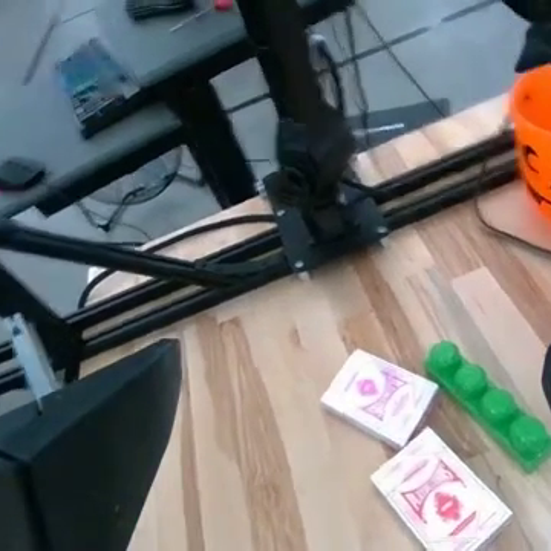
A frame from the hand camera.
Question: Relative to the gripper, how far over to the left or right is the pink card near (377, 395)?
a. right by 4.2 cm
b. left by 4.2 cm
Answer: a

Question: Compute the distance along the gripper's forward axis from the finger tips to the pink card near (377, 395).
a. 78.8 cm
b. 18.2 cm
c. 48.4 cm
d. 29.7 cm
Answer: d

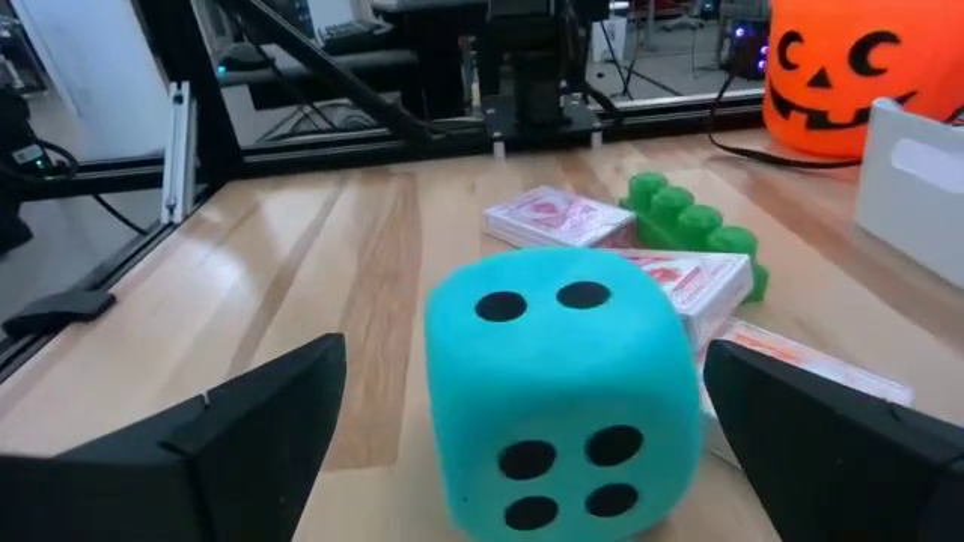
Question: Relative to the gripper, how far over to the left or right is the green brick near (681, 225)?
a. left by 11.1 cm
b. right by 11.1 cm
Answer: b

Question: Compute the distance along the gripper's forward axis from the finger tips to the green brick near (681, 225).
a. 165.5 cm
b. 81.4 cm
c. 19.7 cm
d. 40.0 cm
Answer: c

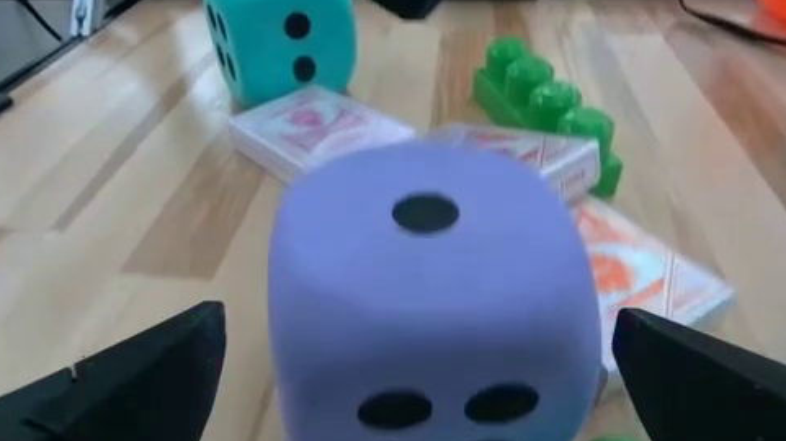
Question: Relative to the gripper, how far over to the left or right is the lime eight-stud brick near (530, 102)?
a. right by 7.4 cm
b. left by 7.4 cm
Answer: a

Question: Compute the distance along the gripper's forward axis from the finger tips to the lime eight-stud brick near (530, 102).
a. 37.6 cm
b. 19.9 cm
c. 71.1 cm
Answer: b

